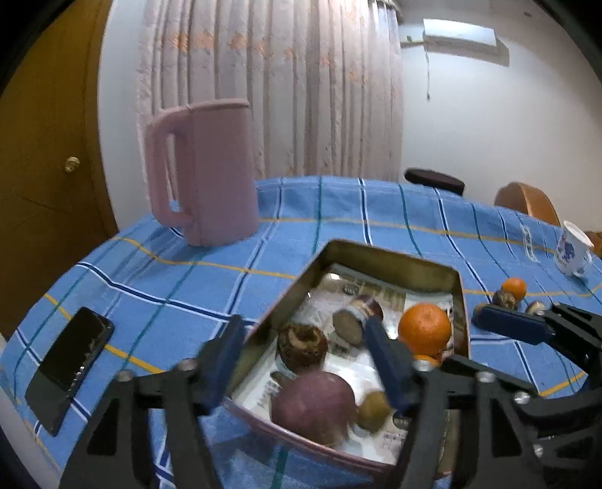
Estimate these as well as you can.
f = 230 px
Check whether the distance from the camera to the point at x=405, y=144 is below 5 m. Yep.
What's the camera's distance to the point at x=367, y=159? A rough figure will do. 1.8 m.
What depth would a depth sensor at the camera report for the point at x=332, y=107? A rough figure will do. 1.2 m.
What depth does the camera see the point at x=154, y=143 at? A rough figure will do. 0.2 m.
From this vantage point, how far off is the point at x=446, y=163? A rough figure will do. 2.0 m.
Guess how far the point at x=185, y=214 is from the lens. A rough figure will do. 0.3 m.
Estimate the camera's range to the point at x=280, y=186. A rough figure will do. 0.4 m.
